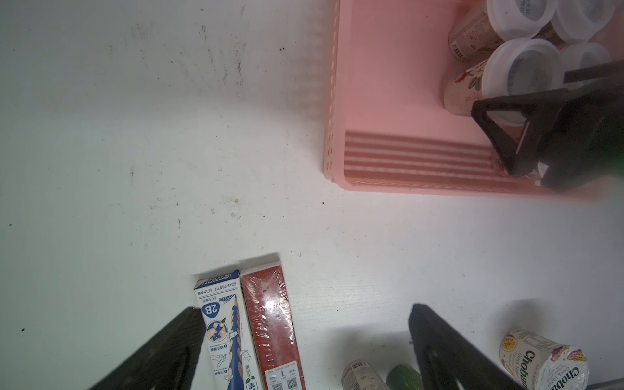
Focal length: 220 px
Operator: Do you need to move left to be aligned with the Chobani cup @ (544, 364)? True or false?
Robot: False
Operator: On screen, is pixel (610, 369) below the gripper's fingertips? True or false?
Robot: True.
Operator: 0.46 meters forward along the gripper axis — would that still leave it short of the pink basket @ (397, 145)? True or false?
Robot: False
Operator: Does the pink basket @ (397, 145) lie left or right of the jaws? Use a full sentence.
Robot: Relative to my fingers, the pink basket @ (397, 145) is on my right.
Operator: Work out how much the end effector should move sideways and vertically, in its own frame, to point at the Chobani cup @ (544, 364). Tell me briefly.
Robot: Go 0.310 meters right and 0.230 meters down.
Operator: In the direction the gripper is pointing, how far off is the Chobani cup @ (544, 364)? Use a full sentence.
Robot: In the pointing direction, the distance still to close between the jaws and the Chobani cup @ (544, 364) is 0.097 meters.
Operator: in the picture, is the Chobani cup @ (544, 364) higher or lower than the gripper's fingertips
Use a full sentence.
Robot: In the picture, the Chobani cup @ (544, 364) appears lower than the gripper's fingertips.
